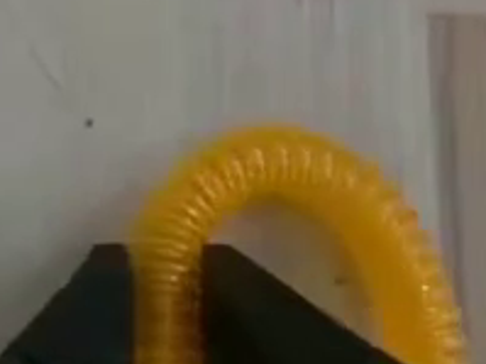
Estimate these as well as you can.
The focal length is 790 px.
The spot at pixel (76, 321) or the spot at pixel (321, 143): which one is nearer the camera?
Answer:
spot at pixel (76, 321)
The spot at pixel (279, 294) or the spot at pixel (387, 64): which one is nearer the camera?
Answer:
spot at pixel (279, 294)
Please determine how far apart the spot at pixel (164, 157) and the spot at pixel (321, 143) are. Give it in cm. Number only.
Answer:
2.0
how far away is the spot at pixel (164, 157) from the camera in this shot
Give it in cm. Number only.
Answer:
10.3
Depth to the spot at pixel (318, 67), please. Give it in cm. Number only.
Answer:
11.1
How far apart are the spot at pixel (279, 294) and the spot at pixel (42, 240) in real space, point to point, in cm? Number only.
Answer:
3.0
